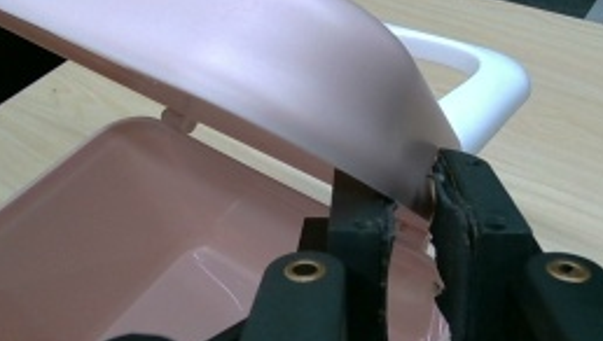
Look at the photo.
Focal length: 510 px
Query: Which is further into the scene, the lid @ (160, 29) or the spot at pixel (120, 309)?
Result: the spot at pixel (120, 309)
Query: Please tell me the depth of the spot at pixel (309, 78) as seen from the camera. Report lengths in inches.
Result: 3.0 inches
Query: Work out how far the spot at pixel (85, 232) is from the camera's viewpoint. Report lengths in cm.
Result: 30.9 centimetres
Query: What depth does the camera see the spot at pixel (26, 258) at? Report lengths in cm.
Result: 28.7 centimetres
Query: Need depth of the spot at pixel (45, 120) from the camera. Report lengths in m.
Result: 0.523 metres
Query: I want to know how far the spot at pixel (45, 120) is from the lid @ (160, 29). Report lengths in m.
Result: 0.498 metres
